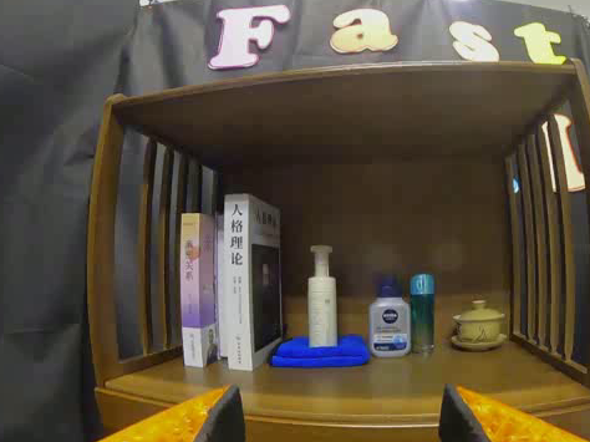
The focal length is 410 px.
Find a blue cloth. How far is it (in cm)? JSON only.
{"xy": [350, 352], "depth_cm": 54.0}
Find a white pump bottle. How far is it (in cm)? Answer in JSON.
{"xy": [323, 286], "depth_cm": 60.6}
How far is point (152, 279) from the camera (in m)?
0.541
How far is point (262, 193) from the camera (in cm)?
74.9
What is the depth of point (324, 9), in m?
1.629
